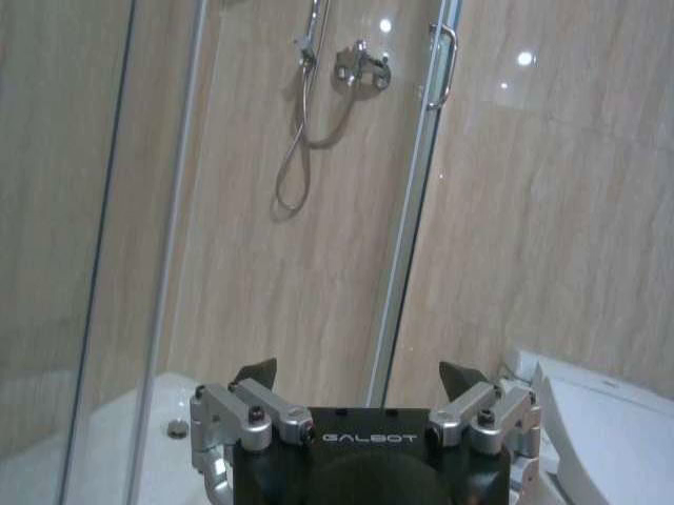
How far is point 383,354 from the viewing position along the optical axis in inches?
36.42

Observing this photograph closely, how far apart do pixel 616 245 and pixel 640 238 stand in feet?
0.271

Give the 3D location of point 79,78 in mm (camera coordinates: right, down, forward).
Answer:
(-667, -332, 870)

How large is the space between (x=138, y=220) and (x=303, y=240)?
58.5 cm

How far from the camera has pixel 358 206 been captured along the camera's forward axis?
136.4cm

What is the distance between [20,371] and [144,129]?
23.87 inches

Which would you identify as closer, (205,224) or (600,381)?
(600,381)

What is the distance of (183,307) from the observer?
144.7 centimetres

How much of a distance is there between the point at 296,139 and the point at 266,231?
1.004ft

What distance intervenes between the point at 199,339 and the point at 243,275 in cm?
28.4

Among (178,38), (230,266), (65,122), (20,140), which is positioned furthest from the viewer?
(230,266)

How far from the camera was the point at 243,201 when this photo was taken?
1416 millimetres

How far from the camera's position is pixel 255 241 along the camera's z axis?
1.411 metres

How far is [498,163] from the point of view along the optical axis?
1303 mm

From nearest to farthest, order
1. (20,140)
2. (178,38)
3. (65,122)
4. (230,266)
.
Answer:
(20,140) < (65,122) < (178,38) < (230,266)

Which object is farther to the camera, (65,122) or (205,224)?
(205,224)

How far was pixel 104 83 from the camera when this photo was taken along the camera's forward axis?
94.4 cm

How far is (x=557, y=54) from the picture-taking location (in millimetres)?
1274

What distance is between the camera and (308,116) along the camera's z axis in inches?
54.58

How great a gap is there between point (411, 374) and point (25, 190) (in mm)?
1234

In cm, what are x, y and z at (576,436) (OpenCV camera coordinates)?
(56.9, 33.5, 82.7)

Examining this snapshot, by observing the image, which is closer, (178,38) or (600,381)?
(600,381)

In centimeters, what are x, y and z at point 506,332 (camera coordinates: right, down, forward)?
(62.5, 22.9, 130.2)
